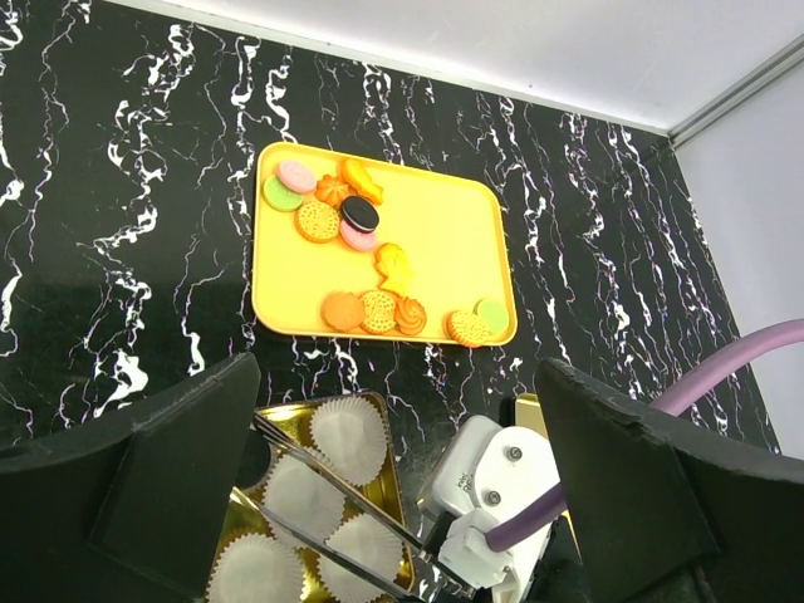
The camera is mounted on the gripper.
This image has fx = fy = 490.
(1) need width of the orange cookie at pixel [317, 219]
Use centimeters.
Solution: The span of the orange cookie at pixel [317, 219] from edge to edge is 4.5 cm.
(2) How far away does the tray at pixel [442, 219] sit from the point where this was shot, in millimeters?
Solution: From where the picture was taken, the tray at pixel [442, 219] is about 609 mm away.
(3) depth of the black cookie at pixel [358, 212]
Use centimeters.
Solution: The distance from the camera to the black cookie at pixel [358, 212] is 53.6 cm.
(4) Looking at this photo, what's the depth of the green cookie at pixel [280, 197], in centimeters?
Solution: The distance between the lens and the green cookie at pixel [280, 197] is 51.7 cm.
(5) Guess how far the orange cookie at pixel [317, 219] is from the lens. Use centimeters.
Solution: From the viewpoint of this photo, the orange cookie at pixel [317, 219] is 52.2 cm away.
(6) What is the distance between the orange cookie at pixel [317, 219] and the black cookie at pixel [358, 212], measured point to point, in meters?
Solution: The orange cookie at pixel [317, 219] and the black cookie at pixel [358, 212] sit about 0.046 m from each other.
